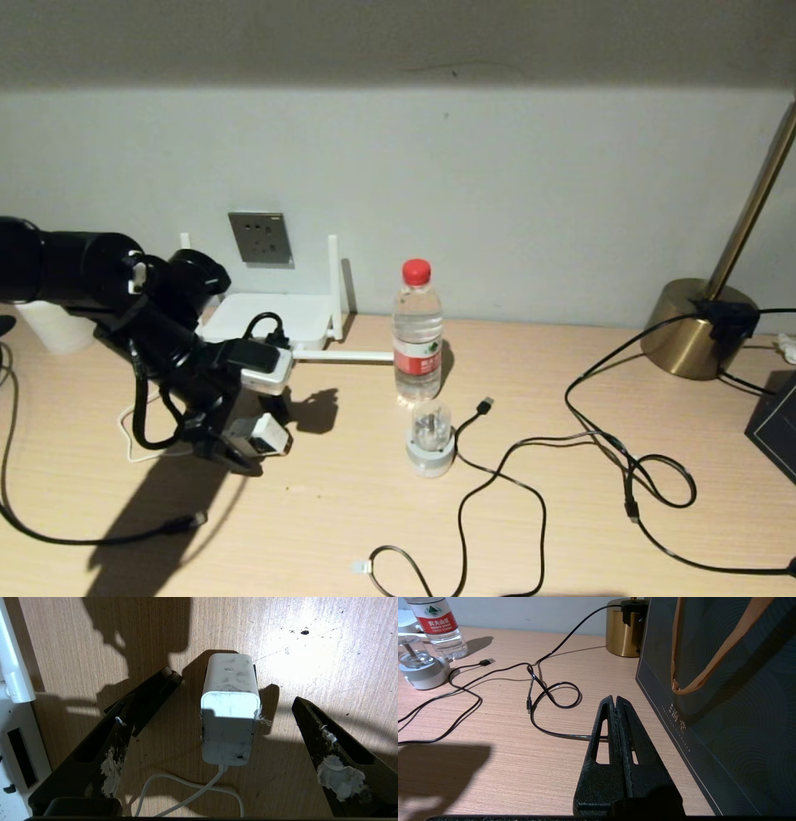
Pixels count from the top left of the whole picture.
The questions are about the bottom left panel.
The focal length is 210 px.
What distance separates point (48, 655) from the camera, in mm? 165 millimetres
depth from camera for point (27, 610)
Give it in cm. 15.4 centimetres
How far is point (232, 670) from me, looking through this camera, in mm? 114 millimetres
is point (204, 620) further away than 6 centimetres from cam yes
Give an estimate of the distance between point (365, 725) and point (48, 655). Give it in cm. 25.5 centimetres
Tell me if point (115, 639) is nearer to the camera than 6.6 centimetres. no
